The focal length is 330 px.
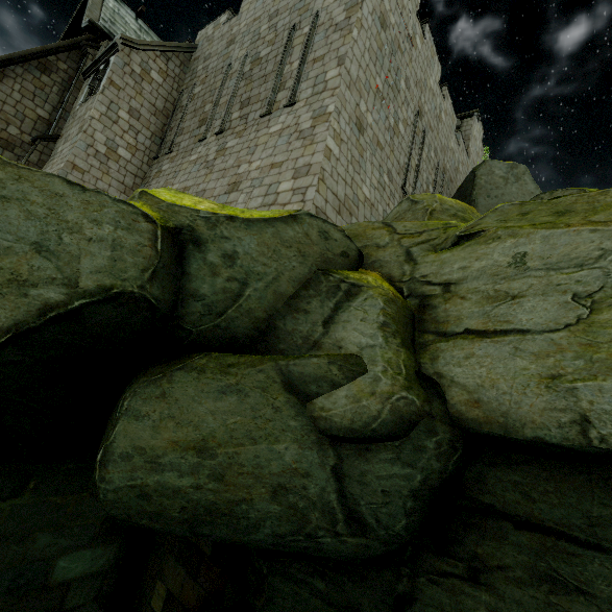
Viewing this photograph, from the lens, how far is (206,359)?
3.59 m

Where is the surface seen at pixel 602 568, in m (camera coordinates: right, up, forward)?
(2.40, -2.13, 2.82)

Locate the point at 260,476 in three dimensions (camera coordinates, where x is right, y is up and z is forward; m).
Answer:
(-0.44, -1.62, 3.18)

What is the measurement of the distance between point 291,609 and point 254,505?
1.58 meters

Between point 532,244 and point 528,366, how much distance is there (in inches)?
52.9

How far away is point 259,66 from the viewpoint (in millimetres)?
11389

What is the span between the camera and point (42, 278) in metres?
2.74

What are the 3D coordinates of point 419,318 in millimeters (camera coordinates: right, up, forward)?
(1370, -151, 4070)

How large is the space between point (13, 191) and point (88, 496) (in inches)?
195

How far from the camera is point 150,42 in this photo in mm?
13549

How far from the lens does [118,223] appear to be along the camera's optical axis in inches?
120

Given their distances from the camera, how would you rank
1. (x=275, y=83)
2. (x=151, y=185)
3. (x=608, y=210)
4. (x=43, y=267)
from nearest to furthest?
(x=43, y=267) → (x=608, y=210) → (x=275, y=83) → (x=151, y=185)

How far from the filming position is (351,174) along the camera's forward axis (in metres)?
8.69

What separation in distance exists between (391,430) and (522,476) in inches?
48.7

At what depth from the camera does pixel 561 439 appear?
242 cm

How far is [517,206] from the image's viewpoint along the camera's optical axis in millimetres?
3985

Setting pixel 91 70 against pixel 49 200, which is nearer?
pixel 49 200

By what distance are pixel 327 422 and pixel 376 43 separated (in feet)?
37.7

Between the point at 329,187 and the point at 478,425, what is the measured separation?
5.99 metres

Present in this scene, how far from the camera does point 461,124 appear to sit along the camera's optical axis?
20732 millimetres

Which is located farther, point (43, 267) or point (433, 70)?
point (433, 70)

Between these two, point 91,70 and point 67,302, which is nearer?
point 67,302

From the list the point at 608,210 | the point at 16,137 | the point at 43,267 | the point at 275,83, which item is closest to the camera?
the point at 43,267
